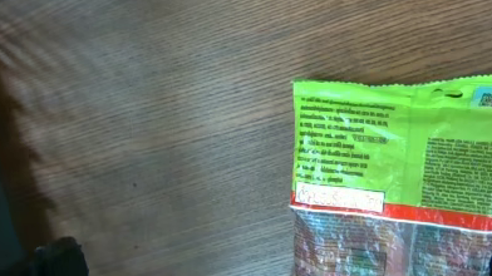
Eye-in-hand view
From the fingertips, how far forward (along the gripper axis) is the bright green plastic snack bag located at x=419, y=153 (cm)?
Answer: 11.8
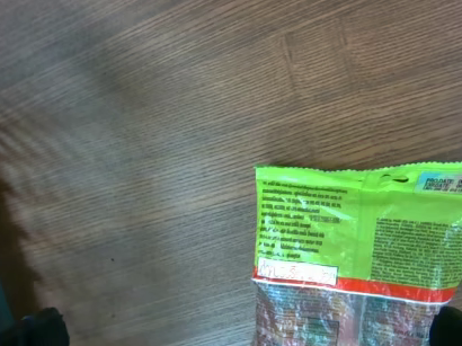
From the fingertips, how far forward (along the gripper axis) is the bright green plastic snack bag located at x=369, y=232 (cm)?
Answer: 11.8
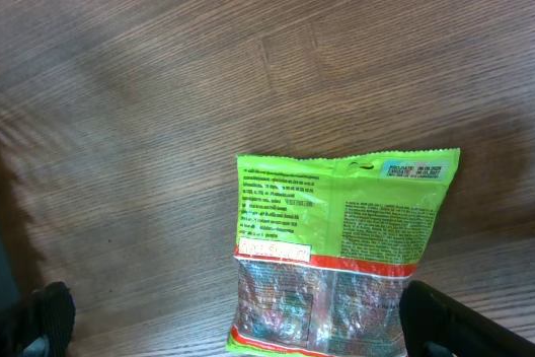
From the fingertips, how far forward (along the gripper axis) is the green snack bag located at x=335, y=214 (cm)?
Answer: 11.9
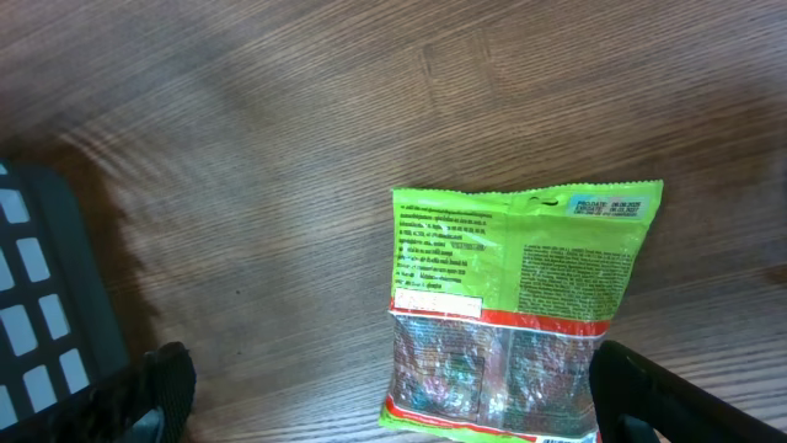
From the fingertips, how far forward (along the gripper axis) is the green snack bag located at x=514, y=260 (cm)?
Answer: 11.8
